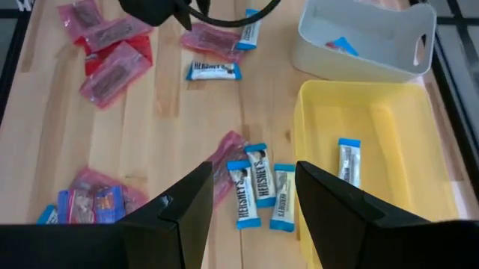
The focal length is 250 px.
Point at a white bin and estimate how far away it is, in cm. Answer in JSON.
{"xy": [383, 32], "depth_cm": 43.7}
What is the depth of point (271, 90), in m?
0.408
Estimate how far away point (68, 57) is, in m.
0.415
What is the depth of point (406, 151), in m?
0.379
